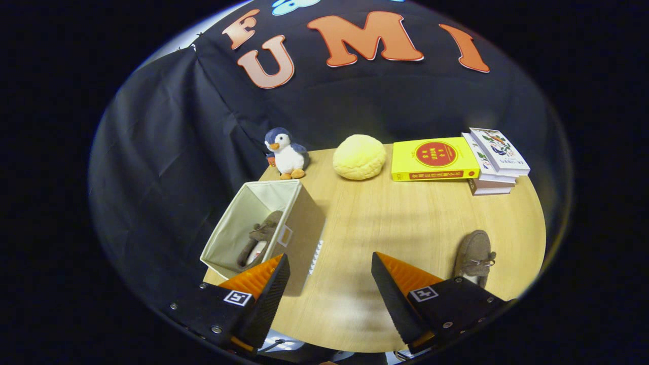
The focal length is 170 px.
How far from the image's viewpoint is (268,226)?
0.403 metres

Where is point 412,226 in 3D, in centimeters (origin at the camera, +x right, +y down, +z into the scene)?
(20.0, 10.3, 35.9)

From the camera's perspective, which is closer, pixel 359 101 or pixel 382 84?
pixel 382 84

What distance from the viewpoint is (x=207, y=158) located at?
78.0cm

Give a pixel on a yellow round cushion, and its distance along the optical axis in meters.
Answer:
(359, 156), 0.453 meters

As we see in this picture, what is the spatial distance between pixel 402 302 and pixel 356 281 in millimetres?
291

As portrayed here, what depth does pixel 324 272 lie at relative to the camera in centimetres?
34.6

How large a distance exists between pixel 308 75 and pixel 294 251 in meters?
0.718

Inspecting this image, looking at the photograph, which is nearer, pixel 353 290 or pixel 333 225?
pixel 353 290

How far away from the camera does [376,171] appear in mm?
476

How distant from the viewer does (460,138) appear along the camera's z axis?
1.353ft

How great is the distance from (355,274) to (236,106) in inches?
44.11

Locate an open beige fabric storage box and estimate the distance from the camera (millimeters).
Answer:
(298, 228), 322 millimeters

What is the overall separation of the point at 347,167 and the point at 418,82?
0.449 m

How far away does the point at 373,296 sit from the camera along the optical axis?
0.880 ft

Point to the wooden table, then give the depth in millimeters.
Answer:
(405, 217), 382 millimeters

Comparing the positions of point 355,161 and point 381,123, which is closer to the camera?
point 355,161

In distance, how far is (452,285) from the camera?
0.203ft

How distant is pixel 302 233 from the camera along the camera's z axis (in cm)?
33.4

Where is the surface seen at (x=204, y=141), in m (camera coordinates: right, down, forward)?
(-0.756, -0.332, 0.755)

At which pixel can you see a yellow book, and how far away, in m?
(434, 159), 0.410 m

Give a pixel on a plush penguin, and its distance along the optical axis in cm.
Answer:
(286, 154), 58.3 cm
